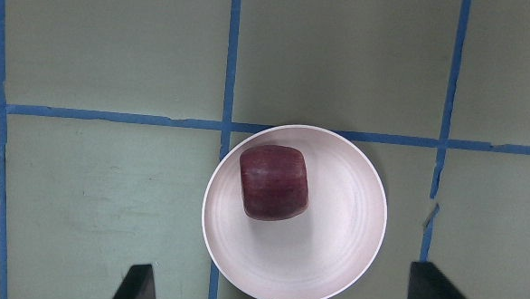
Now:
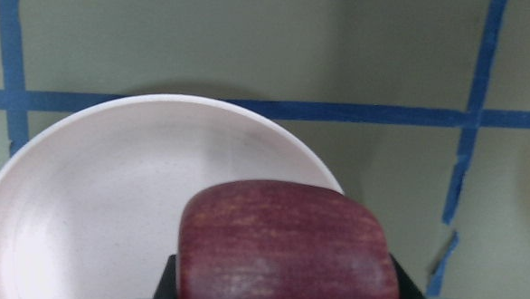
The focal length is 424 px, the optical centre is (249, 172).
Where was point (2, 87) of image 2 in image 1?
[221, 120]
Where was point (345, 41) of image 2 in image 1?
[379, 104]
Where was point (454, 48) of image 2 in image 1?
[432, 109]
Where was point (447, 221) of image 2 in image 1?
[433, 198]
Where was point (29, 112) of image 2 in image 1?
[231, 132]
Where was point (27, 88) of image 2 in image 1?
[232, 120]
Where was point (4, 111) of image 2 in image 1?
[220, 131]
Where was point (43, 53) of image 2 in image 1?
[242, 106]
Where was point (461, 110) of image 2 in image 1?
[437, 139]
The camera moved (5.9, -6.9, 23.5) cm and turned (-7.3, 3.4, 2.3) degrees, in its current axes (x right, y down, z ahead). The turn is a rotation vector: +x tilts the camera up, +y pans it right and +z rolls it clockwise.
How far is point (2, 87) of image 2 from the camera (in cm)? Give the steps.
Match in image 1: (221, 120)
Lens distortion: small
With the camera's turn undone = (221, 120) rotated by (7.3, -3.4, -2.3) degrees = (191, 65)
Shift in x = 191 - 2 = 189 px
Pixels from centre = 191 - 249 = -58 px
Depth = (focal length * move right - pixels from centre * move ahead) / shift = (424 * 5.9 - (-58) * 23.5) / 189 = (2501.6 - (-1363)) / 189 = 3864.6 / 189 = 20.4 cm
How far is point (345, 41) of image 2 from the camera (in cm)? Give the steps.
Match in image 1: (379, 104)
Lens distortion: small
With the camera's turn undone = (379, 104) rotated by (7.3, -3.4, -2.3) degrees = (351, 44)
Shift in x = 351 - 345 = 6 px, too small to triangulate
Depth ≈ 21.2 cm
